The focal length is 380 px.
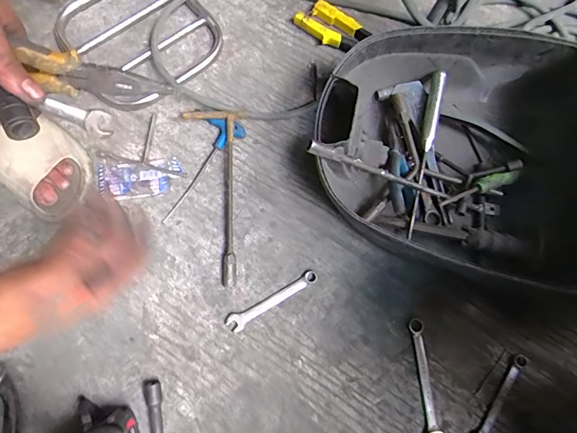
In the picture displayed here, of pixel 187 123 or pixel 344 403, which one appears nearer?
pixel 344 403

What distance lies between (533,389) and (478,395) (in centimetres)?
8.7

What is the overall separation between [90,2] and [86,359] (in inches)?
25.41

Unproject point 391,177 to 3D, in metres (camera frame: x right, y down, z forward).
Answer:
(0.146, -0.058, 0.552)

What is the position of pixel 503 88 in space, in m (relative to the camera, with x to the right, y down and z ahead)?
(0.366, -0.220, 0.658)

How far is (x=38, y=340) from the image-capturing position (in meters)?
0.55

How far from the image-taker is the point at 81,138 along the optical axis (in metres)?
0.62

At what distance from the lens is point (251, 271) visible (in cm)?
59.4

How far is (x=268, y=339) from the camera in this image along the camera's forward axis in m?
0.57

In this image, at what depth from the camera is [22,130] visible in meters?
0.26

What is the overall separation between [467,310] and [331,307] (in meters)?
0.21

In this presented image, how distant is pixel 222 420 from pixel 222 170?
36.8 cm

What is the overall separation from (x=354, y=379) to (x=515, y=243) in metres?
0.30

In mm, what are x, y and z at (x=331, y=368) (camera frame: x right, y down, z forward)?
(61, 218, 573)

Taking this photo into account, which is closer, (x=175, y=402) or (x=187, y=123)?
(x=175, y=402)

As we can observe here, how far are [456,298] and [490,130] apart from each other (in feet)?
0.94

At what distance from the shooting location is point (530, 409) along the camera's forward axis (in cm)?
60.0

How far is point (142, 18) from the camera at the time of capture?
695mm

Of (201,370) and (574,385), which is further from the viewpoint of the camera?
(574,385)

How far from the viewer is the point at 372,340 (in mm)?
587

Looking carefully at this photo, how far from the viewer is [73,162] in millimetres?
582
